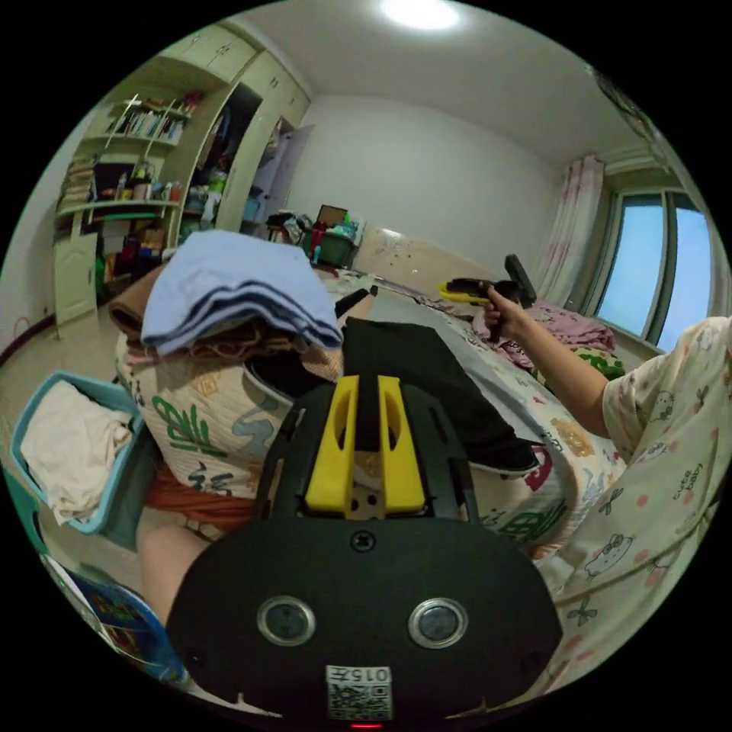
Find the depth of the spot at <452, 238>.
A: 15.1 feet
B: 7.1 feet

B

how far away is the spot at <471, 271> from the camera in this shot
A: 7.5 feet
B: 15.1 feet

A

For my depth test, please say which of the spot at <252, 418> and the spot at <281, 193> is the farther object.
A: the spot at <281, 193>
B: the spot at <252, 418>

A

